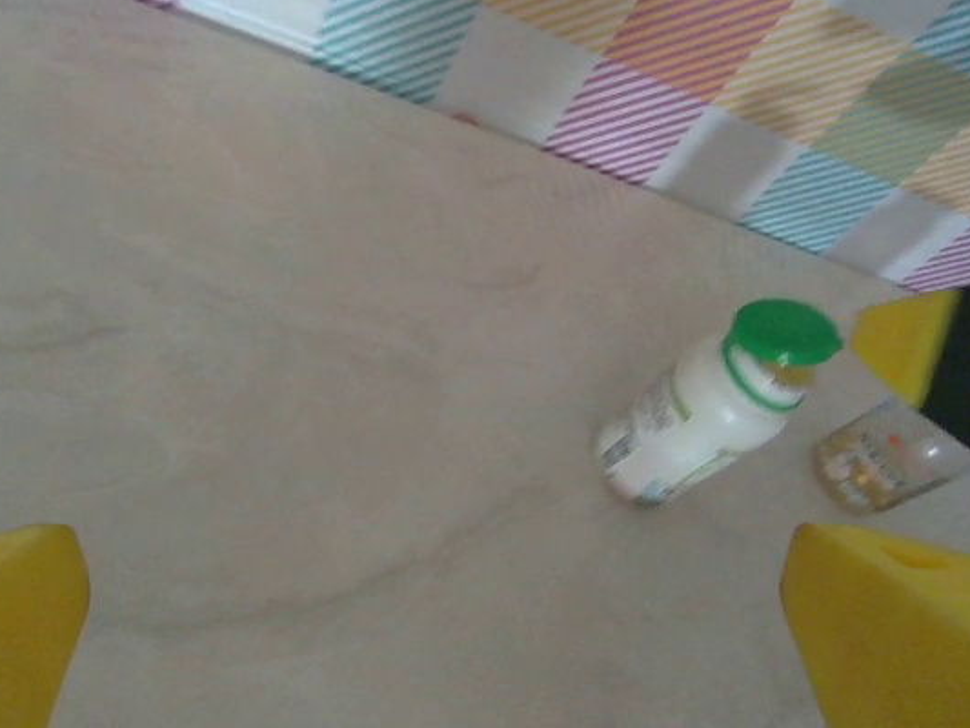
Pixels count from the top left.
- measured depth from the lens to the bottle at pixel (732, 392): 0.291 m
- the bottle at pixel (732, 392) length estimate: 0.127 m
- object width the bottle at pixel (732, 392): 0.047 m
